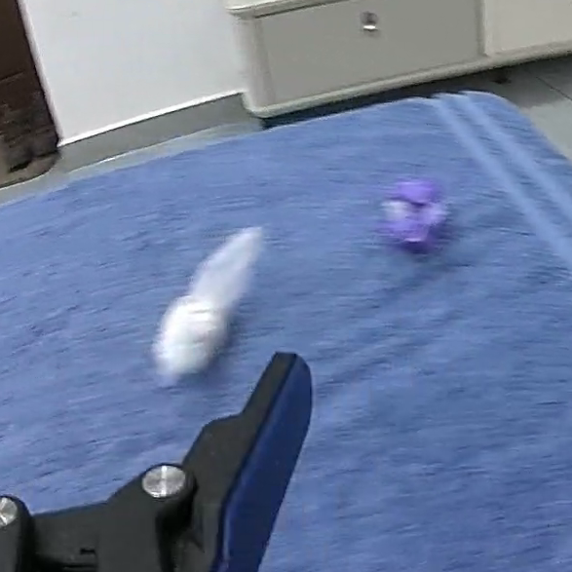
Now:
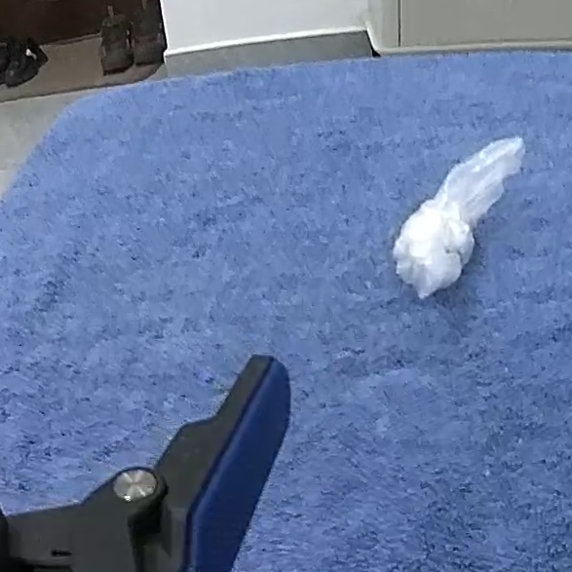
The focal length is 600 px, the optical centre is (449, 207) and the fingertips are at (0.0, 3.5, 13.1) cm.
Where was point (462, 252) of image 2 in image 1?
[211, 339]
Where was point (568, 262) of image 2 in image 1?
[314, 331]
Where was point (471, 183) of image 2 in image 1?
[215, 275]
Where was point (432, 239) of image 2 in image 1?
[176, 334]
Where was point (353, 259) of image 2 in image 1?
[141, 353]
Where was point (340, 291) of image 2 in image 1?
[127, 383]
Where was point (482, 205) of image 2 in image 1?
[233, 292]
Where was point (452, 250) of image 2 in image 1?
[199, 340]
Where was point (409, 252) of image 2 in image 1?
[158, 348]
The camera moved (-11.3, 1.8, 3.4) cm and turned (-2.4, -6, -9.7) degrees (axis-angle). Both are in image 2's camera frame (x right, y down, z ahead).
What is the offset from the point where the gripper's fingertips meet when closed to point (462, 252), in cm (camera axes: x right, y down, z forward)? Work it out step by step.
Same point in image 1: (211, 339)
Lens distortion: too large to triangulate
Estimated depth ≈ 28.4 cm
Right of the camera = (x - centre x) × depth / focal length = (462 - 449) × 28.4 / 600 = 0.6 cm
Down from the camera = (y - centre y) × depth / focal length = (252 - 207) × 28.4 / 600 = 2.1 cm
From the fingertips = (right, down, depth) - fingertips = (0.6, 2.1, 28.4) - (0.0, 3.5, 13.1) = (0.6, -1.4, 15.3) cm
Between the fingers? no
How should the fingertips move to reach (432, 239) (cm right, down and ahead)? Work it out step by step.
Same point in image 1: (176, 334)
Lens distortion: too large to triangulate
Estimated depth ≈ 27.8 cm
Right of the camera = (x - centre x) × depth / focal length = (432 - 449) × 27.8 / 600 = -0.8 cm
Down from the camera = (y - centre y) × depth / focal length = (239 - 207) × 27.8 / 600 = 1.5 cm
From the fingertips = (right, down, depth) - fingertips = (-0.8, 1.5, 27.8) - (0.0, 3.5, 13.1) = (-0.8, -2.0, 14.7) cm
Between the fingers? no
